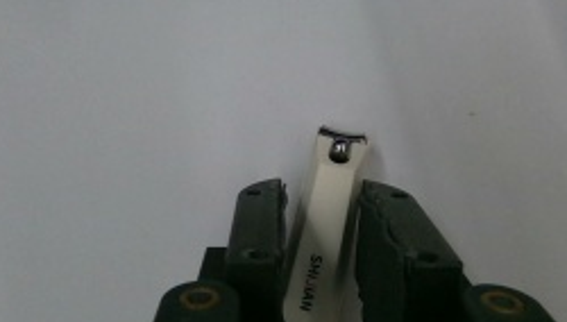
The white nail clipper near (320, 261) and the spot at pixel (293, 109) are 2.0 inches apart.
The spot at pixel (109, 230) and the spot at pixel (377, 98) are 3.0 inches apart.
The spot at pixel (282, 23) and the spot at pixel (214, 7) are 0.8 inches apart.
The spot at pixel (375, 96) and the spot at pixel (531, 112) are 1.5 inches apart.
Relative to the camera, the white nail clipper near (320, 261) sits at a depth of 3.6 inches.
